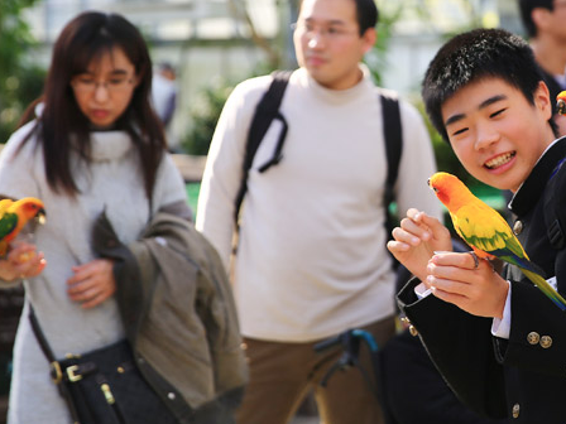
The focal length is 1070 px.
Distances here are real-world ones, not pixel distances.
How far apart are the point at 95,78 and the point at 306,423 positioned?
3255 mm

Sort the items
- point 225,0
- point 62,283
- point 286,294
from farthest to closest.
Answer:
point 225,0 → point 286,294 → point 62,283

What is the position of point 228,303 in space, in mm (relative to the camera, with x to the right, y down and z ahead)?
(-160, 267, 3111)

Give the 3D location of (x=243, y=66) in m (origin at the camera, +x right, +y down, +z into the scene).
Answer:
(-0.68, -2.49, 18.29)

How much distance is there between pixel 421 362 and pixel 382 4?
8.29 metres

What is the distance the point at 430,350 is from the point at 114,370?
121cm

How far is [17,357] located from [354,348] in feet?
3.20

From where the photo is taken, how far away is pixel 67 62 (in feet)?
9.58

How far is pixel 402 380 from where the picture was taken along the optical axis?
331 cm

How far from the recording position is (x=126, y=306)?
9.56 feet

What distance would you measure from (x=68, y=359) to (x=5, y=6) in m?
9.82

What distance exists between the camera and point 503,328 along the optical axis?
65.4 inches

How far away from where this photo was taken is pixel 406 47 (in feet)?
46.0

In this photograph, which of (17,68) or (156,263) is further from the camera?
(17,68)

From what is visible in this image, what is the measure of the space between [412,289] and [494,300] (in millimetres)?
270

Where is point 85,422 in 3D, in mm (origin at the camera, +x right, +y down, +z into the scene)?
(-515, 549, 2797)

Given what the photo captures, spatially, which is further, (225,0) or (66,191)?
(225,0)

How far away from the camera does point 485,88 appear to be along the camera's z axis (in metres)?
1.85

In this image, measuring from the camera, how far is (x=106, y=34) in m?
2.95

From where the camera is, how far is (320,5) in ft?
11.6

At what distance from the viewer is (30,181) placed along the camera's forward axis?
9.48 feet

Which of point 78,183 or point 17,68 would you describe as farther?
point 17,68

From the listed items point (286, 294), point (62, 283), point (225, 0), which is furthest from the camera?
point (225, 0)
